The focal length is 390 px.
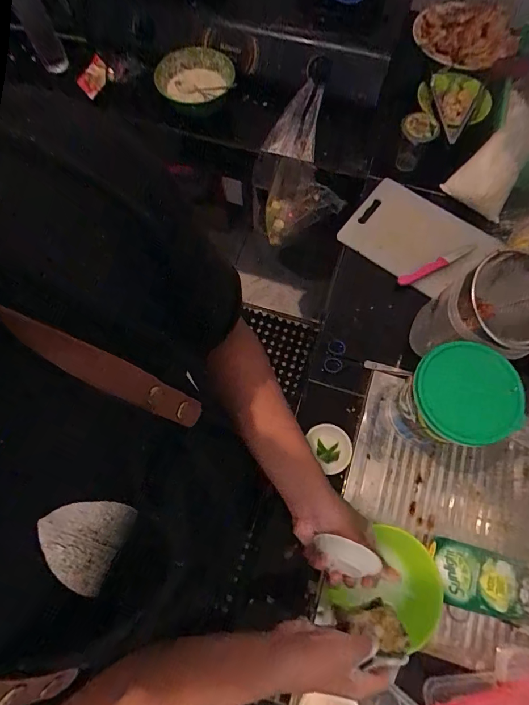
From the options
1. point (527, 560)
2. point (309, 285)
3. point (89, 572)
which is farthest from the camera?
point (309, 285)

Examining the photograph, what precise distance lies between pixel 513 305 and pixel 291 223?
559 millimetres

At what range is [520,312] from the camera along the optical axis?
0.627 m

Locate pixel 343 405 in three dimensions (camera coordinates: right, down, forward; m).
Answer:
(0.138, 0.092, 0.686)

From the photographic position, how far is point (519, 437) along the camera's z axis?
2.121ft

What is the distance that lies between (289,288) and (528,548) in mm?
1285

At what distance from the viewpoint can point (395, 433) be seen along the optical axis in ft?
2.149

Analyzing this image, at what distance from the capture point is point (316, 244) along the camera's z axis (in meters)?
1.074

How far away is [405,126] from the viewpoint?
2.652 ft

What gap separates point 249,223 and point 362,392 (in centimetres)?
119.5

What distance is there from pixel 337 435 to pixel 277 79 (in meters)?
0.810

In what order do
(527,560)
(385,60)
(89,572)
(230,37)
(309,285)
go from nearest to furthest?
(89,572)
(527,560)
(385,60)
(230,37)
(309,285)

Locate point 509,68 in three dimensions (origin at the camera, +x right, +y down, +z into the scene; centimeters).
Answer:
(53.9, -62.4, 86.2)

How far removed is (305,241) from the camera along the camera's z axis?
1.097 m

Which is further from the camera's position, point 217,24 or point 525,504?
point 217,24

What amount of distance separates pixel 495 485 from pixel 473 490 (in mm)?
34

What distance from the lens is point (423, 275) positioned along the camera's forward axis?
75.0 cm

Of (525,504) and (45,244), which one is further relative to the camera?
(525,504)

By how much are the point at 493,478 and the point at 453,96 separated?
0.859 meters

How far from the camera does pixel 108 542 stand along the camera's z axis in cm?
26.0

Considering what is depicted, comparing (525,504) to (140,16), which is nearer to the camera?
(525,504)

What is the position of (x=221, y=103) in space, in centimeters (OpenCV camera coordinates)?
(-11.3, -65.0, 102.1)

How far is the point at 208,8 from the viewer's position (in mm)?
937
